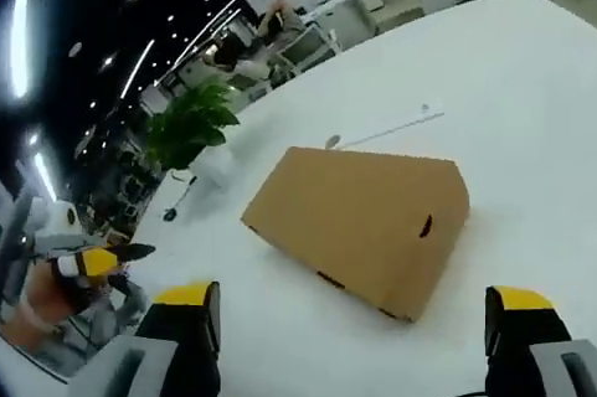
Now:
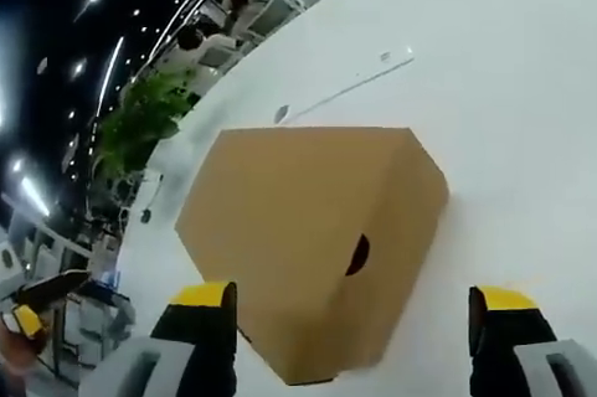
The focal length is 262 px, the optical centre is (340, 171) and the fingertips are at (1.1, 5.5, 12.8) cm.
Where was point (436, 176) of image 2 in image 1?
[465, 197]
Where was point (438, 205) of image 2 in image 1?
[463, 218]
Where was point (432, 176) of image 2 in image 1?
[463, 197]
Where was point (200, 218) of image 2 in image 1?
[272, 212]
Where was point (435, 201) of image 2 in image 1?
[464, 212]
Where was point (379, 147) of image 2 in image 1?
[430, 173]
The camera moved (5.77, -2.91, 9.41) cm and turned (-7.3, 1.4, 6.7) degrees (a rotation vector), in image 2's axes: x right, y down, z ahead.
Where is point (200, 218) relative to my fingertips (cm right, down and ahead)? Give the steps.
Same point in image 1: (272, 212)
Lens distortion: too large to triangulate
Depth ≈ 25.4 cm
Right of the camera ≈ -15.4 cm
Down from the camera ≈ 5.2 cm
Offset = (right, down, depth) − fingertips = (-15.4, 5.2, 25.4) − (1.1, 5.5, 12.8) = (-16.5, -0.3, 12.6) cm
Would closing now pinch that exact spot? no
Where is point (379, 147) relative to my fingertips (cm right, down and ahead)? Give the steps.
Same point in image 1: (430, 173)
Lens distortion: too large to triangulate
Depth ≈ 14.8 cm
Right of the camera = (x − centre x) × depth / focal length = (379 − 340) × 14.8 / 262 = 2.2 cm
Down from the camera = (y − centre y) × depth / focal length = (147 − 171) × 14.8 / 262 = -1.4 cm
Offset = (right, down, depth) − fingertips = (2.2, -1.4, 14.8) − (1.1, 5.5, 12.8) = (1.1, -6.9, 2.0) cm
Would closing now pinch that exact spot? no
